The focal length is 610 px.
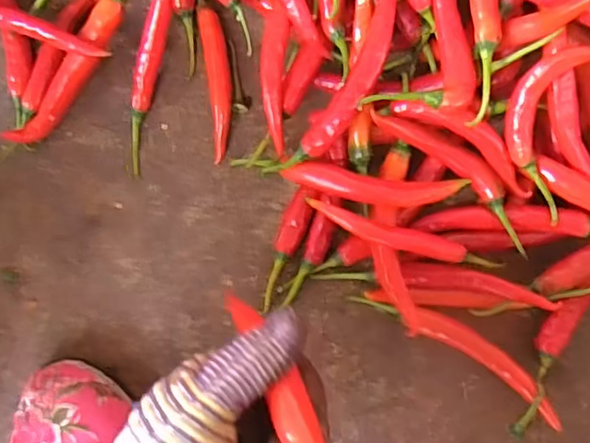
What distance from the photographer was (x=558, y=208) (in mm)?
381

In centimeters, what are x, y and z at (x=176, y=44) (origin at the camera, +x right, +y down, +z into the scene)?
(-8.4, -12.5, 43.1)

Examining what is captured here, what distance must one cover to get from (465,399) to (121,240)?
0.847ft

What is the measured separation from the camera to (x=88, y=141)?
1.421 feet

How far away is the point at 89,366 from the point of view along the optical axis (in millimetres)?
413

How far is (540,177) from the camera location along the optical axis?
38.0 centimetres

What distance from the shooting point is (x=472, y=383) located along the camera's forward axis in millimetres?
410

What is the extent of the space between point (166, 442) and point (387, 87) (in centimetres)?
26.1

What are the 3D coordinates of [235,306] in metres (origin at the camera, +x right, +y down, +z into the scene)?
(-0.041, 0.059, 0.421)

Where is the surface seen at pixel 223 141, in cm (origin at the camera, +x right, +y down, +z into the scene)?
(-4.9, -5.5, 42.0)

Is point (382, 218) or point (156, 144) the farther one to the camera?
point (156, 144)

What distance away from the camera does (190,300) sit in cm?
42.1

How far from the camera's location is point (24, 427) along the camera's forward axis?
0.383 m

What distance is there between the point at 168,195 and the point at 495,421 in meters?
0.269

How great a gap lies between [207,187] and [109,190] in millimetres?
70

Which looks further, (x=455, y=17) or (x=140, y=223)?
(x=140, y=223)

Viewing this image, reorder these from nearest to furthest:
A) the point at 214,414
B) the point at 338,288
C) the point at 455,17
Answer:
the point at 214,414 → the point at 455,17 → the point at 338,288

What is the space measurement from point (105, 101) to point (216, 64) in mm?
89

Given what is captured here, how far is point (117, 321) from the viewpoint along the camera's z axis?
1.368ft

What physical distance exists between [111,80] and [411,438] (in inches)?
12.88

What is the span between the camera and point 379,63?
364 mm

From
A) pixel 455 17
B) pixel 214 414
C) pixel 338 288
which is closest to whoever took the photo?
pixel 214 414

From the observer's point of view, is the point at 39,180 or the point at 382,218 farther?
the point at 39,180
